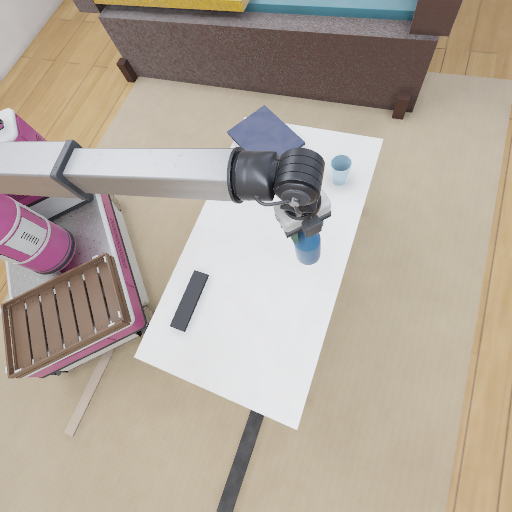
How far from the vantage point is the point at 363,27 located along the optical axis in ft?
4.665

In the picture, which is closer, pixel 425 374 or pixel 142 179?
pixel 142 179

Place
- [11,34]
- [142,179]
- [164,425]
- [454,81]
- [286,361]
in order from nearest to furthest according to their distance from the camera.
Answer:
[142,179] → [286,361] → [164,425] → [454,81] → [11,34]

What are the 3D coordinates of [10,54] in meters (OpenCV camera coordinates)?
(-1.954, -1.604, 2.482)

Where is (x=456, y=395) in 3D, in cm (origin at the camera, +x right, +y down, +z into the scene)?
(76.9, 53.5, 119.6)

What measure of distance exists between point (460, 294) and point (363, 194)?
0.674 m

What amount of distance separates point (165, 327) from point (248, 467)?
2.280ft

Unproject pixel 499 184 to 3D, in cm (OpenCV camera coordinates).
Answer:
(114.2, -33.5, 146.2)

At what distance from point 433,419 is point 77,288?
5.042 ft

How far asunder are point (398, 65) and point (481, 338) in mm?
1270

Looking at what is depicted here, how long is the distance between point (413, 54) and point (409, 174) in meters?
0.525

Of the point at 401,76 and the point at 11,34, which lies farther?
the point at 11,34

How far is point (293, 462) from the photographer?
1.215 metres

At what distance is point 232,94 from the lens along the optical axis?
77.24 inches

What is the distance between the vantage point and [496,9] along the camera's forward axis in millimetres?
1831

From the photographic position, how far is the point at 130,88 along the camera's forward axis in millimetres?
2167

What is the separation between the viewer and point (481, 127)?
5.161 ft

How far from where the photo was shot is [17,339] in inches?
52.02

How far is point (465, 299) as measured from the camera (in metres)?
1.308

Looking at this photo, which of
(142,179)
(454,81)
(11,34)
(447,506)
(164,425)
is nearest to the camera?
(142,179)

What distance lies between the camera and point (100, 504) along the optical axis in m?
1.284

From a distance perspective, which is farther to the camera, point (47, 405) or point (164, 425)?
point (47, 405)

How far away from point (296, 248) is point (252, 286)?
0.361 m
